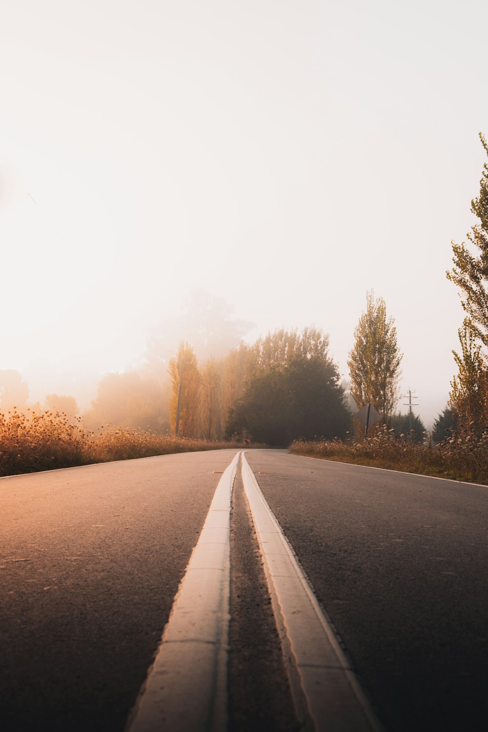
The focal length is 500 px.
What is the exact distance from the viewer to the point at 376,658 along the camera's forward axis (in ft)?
5.00

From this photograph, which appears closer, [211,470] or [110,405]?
[211,470]

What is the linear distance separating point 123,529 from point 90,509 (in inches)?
39.6

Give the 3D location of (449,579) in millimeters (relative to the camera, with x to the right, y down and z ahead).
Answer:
(1017, 1058, 2475)

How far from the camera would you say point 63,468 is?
32.2ft

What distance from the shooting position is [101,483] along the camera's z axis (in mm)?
6688

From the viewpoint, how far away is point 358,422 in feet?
110

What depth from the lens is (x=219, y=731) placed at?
3.48 ft

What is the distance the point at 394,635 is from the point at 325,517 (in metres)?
2.64

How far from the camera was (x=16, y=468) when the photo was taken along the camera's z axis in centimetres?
917

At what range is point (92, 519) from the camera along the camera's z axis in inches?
152

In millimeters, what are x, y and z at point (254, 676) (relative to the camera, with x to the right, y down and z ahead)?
(28, 837, 1348)

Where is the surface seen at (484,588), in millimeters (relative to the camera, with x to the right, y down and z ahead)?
(1120, 1038, 2332)

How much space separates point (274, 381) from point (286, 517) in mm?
53072

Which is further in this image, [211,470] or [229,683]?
[211,470]

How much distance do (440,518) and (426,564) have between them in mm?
1866

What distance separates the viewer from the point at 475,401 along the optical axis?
47.5ft

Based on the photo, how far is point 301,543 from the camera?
10.6 feet

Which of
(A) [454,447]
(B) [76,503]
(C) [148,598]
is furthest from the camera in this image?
(A) [454,447]

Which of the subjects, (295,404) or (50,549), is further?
(295,404)

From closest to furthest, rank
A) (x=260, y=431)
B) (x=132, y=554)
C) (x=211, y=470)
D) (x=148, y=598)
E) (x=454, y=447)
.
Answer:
(x=148, y=598) → (x=132, y=554) → (x=211, y=470) → (x=454, y=447) → (x=260, y=431)

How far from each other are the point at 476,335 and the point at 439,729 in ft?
49.8

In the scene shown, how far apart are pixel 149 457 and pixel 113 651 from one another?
49.6ft
